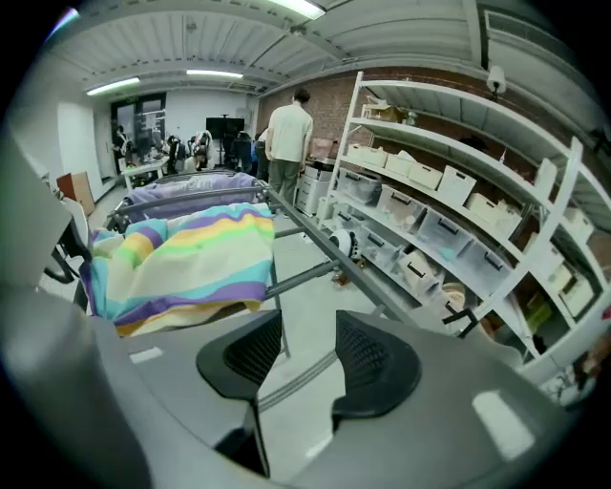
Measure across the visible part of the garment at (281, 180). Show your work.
Physical span ≈ 38.2 cm
Edges: (270, 178), (296, 183)
Span in pixels = √((296 − 270)² + (183 − 178)²) = 26 px
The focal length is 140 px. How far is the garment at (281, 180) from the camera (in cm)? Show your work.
Depth = focal length × physical span / span in pixels = 140 × 38.2 / 26 = 205.7 cm
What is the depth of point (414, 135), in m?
0.89
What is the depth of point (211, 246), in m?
0.19
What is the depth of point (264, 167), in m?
2.31
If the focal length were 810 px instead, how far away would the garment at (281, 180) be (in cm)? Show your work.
Depth = focal length × physical span / span in pixels = 810 × 38.2 / 26 = 1190.1 cm
